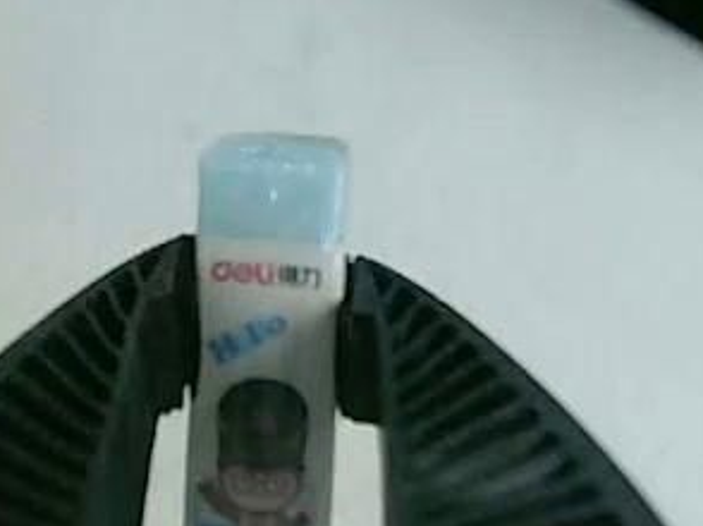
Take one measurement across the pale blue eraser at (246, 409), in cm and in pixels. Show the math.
Actual size: about 1.7 cm
Edge pixels: (191, 407), (332, 413)
Size in pixels = sqrt((332 - 191)^2 + (413 - 407)^2) = 141 px
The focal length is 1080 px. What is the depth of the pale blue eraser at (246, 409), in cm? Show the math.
Depth = focal length * actual size / size in pixels = 1080 * 1.7 / 141 = 13.0 cm
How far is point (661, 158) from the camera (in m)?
0.416
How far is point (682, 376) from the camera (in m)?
0.382
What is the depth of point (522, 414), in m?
0.101
